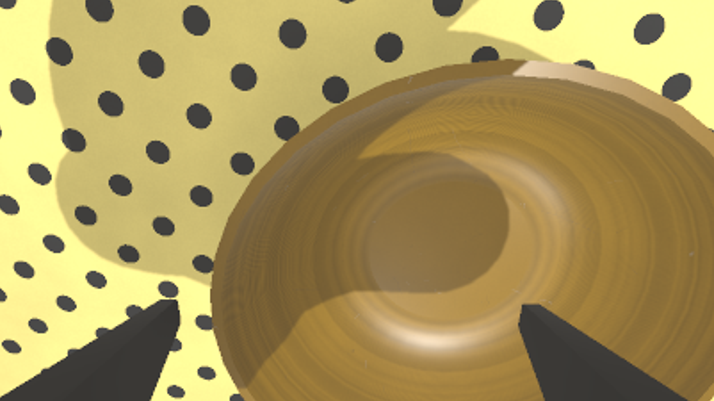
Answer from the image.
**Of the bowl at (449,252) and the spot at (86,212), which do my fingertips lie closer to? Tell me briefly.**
Should be the bowl.

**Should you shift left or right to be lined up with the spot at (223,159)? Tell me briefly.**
Looks like left.

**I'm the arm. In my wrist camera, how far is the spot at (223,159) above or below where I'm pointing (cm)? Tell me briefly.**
Estimate: 3.0 cm up.

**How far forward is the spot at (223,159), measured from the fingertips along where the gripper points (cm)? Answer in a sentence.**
It's 4.2 cm.

